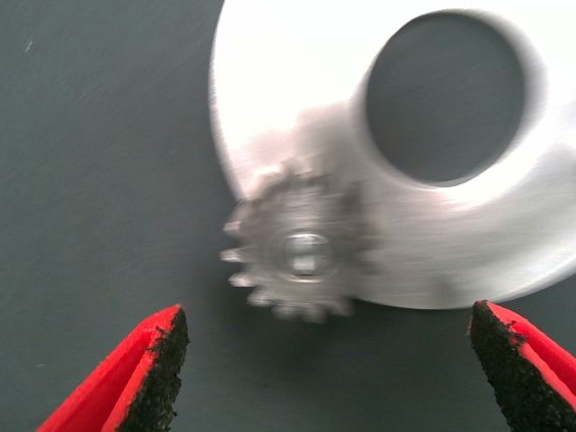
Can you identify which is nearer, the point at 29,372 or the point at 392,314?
the point at 392,314

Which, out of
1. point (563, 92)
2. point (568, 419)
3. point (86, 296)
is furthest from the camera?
point (86, 296)

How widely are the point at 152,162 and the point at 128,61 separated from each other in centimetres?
3.2

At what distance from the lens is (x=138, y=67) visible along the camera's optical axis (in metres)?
0.126

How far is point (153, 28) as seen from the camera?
12.2cm

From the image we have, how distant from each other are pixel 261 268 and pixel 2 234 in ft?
0.366

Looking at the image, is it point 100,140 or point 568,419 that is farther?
point 100,140

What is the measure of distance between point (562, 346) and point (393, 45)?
124 mm

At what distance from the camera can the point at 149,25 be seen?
12.2cm

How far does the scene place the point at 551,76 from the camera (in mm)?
110

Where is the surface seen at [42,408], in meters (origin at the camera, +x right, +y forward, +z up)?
(-0.111, 0.177, -0.087)

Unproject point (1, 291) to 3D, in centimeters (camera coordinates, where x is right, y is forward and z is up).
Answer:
(-11.5, 15.9, -3.0)

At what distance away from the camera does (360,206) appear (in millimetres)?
127

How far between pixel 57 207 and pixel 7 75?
0.046m

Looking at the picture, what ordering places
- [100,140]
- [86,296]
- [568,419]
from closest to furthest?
[568,419] < [100,140] < [86,296]

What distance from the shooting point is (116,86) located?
0.129 meters

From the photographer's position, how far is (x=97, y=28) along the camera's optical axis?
0.124 meters

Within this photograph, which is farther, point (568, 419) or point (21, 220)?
point (21, 220)

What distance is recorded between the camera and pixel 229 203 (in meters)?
0.137

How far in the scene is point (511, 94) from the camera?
0.381 ft

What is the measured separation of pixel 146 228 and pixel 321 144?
2.78 inches

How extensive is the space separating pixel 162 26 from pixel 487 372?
0.131 meters

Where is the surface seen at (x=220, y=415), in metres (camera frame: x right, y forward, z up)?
(-0.029, 0.168, -0.086)
